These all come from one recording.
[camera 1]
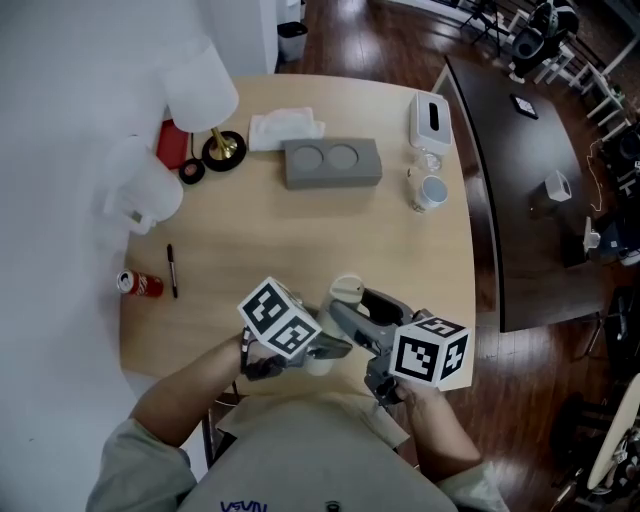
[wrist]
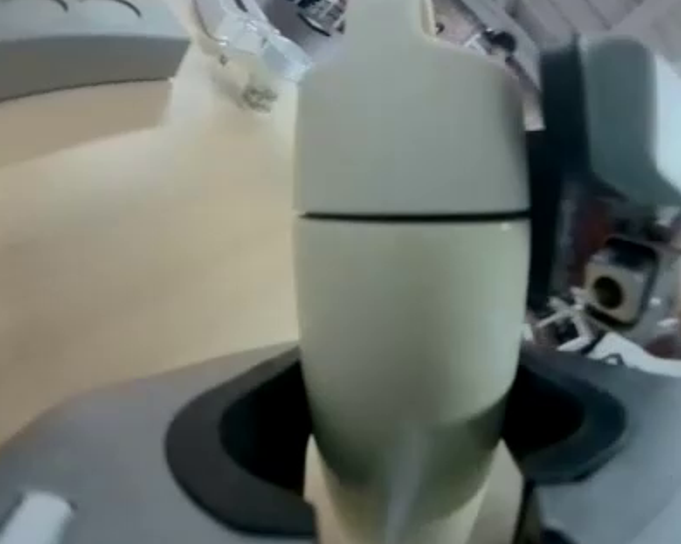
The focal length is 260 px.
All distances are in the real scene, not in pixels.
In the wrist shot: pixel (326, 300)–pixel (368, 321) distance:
0.014 m
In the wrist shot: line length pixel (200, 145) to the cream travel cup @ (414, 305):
0.316 m
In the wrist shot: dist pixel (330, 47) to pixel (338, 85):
1.115 m
